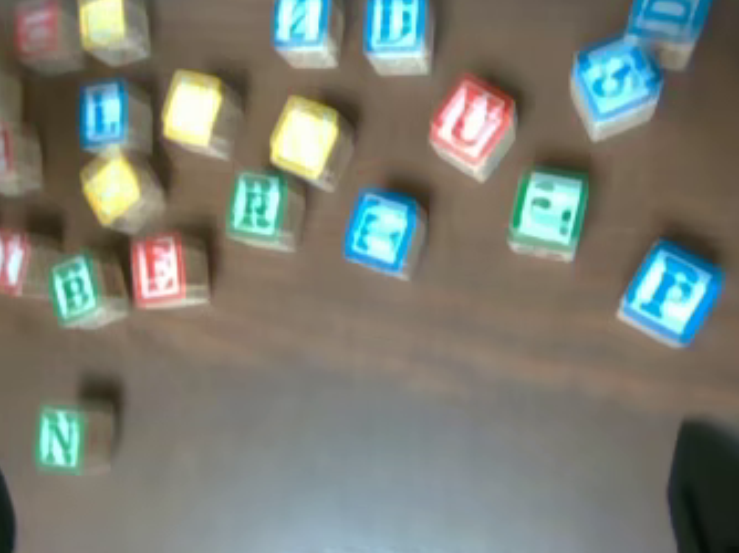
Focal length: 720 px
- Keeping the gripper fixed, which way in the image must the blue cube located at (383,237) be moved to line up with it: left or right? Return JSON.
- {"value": "left"}
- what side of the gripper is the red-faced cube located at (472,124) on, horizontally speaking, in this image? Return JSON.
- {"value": "right"}
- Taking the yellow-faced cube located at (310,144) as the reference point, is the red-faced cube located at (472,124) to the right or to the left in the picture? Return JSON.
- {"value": "right"}
